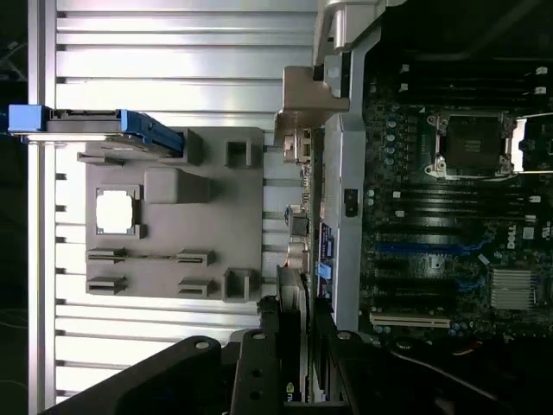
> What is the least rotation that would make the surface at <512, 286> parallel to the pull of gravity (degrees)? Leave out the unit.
88
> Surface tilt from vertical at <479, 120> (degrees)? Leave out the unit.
89
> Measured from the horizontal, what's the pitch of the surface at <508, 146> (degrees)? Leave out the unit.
32
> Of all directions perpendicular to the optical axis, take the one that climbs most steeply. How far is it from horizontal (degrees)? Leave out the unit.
5
